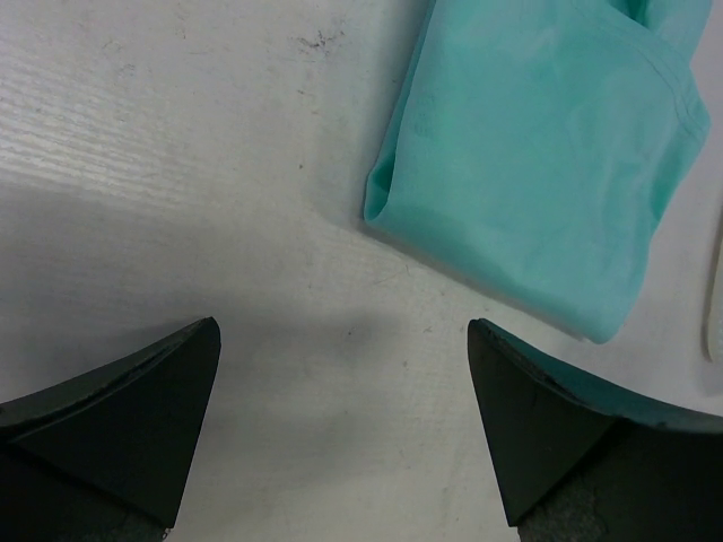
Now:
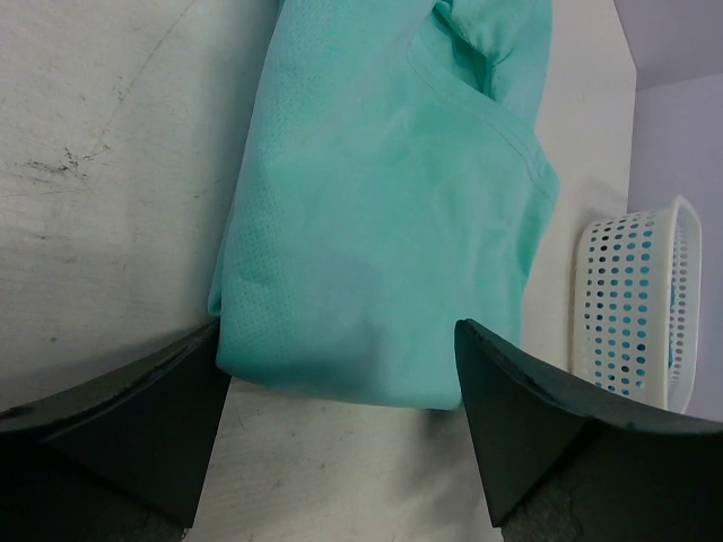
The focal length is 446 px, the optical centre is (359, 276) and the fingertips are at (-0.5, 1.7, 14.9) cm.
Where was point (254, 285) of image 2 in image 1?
[425, 139]
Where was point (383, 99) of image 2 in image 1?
[537, 14]
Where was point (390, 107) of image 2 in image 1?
[541, 23]
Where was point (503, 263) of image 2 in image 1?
[634, 200]
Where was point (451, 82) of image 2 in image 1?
[601, 8]
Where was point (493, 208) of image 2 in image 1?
[631, 140]
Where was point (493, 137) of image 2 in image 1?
[641, 65]
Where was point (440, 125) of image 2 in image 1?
[587, 48]
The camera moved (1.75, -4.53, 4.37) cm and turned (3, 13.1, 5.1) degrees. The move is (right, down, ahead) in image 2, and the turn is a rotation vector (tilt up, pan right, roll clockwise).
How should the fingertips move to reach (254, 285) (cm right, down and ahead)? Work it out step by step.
Same point in image 1: (425, 139)
Lens distortion: small
Corrected for the turn = (425, 139) rotated by (-3, -13.1, -5.1) degrees = (311, 164)
Parallax in y = 164 - 285 = -121 px
Pixels from centre = 164 - 276 = -112 px
Depth = (focal length * move down - pixels from centre * move ahead) / parallax = (446 * (-4.53) - (-112) * 4.37) / (-121) = (-2020.38 - (-489.44)) / (-121) = -1530.94 / (-121) = 12.7 cm
Right of the camera = (x - centre x) * depth / focal length = (254 - 359) * 12.7 / 446 = -3.0 cm
Down from the camera = (y - centre y) * depth / focal length = (285 - 276) * 12.7 / 446 = 0.3 cm
Offset = (right, down, depth) - fingertips = (-3.0, 0.3, 12.7) - (-0.5, 1.7, 14.9) = (-2.5, -1.4, -2.2) cm
Between the fingers? no
